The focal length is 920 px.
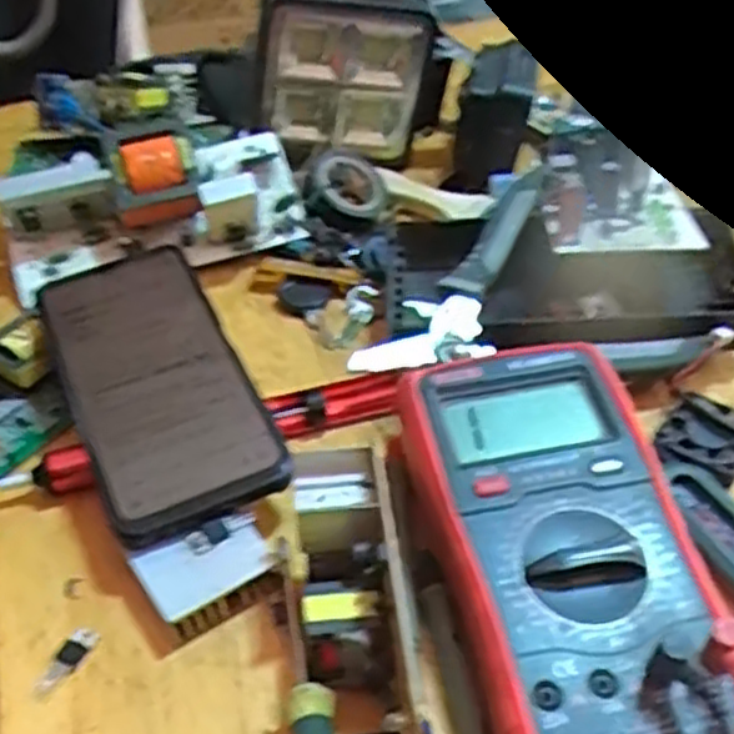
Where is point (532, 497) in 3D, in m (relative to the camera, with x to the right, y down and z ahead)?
(0.062, 0.049, 0.341)

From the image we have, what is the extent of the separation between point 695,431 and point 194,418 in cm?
22.3

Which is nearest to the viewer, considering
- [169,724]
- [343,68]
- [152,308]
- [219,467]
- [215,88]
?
[169,724]

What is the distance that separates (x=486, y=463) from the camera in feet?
1.16

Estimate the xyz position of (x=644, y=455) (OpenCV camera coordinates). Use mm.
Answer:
(107, 34, 351)

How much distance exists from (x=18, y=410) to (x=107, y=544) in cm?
10.4

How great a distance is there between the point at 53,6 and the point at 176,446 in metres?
0.61

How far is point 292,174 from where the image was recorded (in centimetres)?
55.7

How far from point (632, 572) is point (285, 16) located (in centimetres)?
37.7

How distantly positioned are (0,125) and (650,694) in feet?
1.95

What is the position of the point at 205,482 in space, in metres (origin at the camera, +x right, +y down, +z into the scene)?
(-0.066, 0.047, 0.378)

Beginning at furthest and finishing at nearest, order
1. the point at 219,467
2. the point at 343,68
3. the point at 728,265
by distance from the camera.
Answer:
1. the point at 343,68
2. the point at 728,265
3. the point at 219,467

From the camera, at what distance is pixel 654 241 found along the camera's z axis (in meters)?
0.45

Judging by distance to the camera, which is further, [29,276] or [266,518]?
[29,276]

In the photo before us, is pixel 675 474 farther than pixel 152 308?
No

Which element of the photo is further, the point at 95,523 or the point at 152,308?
the point at 152,308

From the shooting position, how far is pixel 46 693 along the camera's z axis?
0.34 m

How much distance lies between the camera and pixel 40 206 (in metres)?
0.51

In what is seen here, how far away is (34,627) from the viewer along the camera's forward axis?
363 mm

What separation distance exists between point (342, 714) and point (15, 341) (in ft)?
0.83

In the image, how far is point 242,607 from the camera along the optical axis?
0.36m

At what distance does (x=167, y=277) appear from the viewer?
1.472 feet

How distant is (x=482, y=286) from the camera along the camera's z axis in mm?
450
